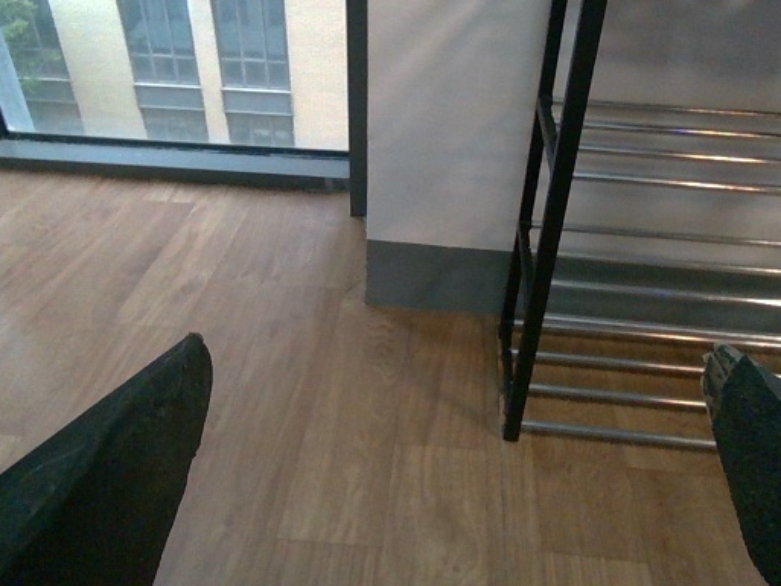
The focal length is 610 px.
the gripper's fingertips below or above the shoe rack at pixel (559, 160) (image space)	below
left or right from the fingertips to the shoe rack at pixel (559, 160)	right
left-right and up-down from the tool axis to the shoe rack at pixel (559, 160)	right by 5 inches, down by 5 inches
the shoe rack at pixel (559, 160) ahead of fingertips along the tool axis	14 inches
